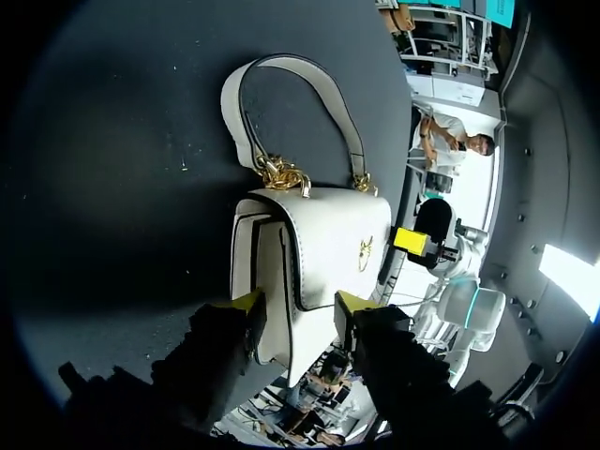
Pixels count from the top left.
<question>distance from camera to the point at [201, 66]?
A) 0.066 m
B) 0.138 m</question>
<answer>A</answer>
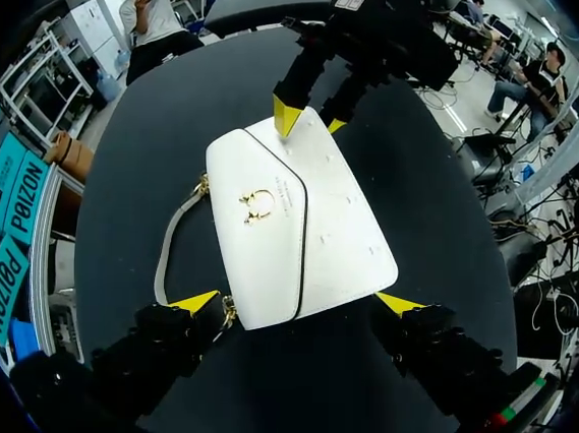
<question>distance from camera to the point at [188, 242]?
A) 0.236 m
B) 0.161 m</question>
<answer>A</answer>
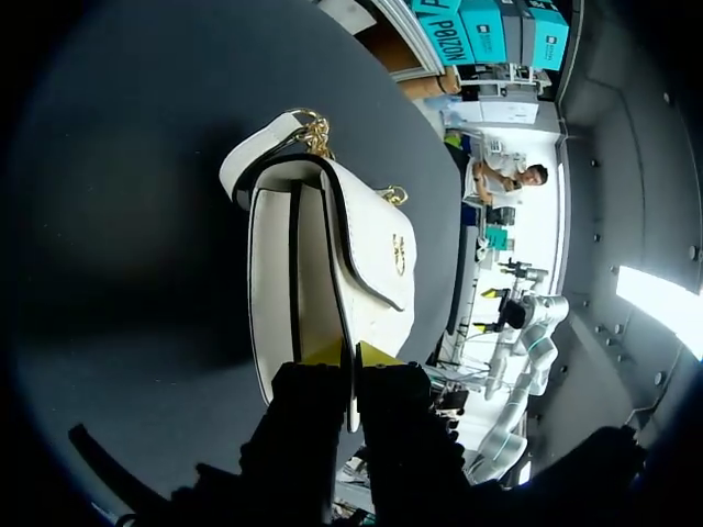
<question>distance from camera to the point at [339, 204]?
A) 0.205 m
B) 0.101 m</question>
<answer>B</answer>
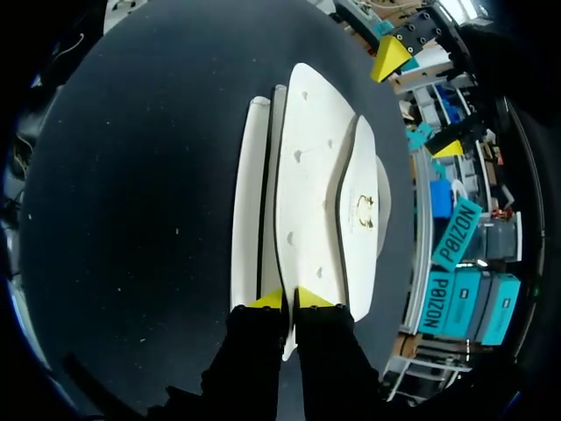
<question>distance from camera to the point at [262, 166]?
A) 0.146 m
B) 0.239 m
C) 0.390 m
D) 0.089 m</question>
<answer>A</answer>
